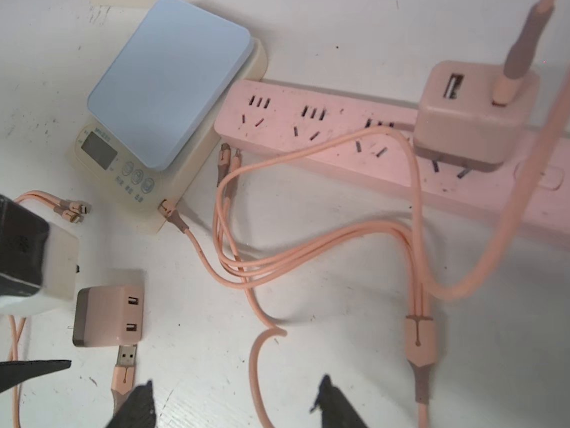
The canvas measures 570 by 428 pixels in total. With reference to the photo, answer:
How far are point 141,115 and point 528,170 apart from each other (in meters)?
0.257

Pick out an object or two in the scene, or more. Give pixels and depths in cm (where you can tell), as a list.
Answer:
- electronic scale (169,86): 26.6 cm
- pink cable connector (171,216)
- pink power strip (427,167): 20.1 cm

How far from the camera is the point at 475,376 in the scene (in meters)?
0.193

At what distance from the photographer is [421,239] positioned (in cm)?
21.0

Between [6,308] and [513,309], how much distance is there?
0.791ft

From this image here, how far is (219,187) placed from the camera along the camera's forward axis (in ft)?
0.837

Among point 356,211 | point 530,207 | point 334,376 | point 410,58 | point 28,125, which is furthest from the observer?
point 28,125

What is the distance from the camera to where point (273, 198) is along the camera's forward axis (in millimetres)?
251

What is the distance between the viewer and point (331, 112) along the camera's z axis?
22.6 cm

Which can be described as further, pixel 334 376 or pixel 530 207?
pixel 334 376

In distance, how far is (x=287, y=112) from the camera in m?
0.236

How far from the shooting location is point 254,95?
0.248 meters

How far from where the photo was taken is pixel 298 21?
29.2 centimetres

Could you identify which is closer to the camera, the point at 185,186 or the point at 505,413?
the point at 505,413

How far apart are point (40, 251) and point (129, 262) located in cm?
15.4

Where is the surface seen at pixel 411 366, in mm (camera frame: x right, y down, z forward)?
(67, 79, 200)

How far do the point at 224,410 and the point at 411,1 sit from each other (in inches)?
11.86

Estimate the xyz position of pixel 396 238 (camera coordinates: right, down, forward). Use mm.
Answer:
(66, 14, 221)
